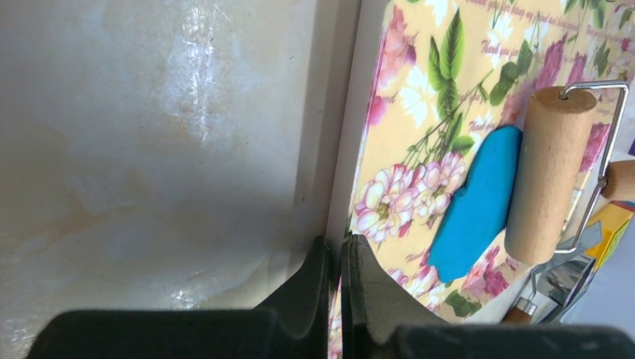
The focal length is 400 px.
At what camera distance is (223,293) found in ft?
0.429

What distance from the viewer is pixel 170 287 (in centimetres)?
11.6

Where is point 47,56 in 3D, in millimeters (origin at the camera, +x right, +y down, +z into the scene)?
(-50, -23, 78)

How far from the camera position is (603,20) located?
0.782 feet

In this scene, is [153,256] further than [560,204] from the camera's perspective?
No

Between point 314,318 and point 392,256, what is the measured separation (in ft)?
0.382

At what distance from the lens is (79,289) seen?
0.325 ft

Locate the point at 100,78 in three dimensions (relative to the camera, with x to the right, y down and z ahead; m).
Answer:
(-0.044, -0.020, 0.085)

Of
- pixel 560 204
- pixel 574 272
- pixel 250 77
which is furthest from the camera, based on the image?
pixel 574 272

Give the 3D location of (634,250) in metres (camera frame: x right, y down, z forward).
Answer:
(0.605, 0.135, 0.722)

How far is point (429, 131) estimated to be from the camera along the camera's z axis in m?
0.164

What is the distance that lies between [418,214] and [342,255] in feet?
0.252

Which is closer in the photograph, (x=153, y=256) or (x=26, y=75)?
(x=26, y=75)

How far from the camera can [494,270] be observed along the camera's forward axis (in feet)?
0.945

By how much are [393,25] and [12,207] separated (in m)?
0.110

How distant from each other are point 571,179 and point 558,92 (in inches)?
1.90

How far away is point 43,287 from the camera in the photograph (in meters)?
0.094

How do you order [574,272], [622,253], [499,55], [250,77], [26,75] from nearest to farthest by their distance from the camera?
[26,75]
[250,77]
[499,55]
[574,272]
[622,253]

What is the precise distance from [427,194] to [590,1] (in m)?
0.149

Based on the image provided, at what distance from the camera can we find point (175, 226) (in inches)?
4.31

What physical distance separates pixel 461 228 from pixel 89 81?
0.190m

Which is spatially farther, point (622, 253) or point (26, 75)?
point (622, 253)

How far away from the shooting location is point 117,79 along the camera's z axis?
0.284ft
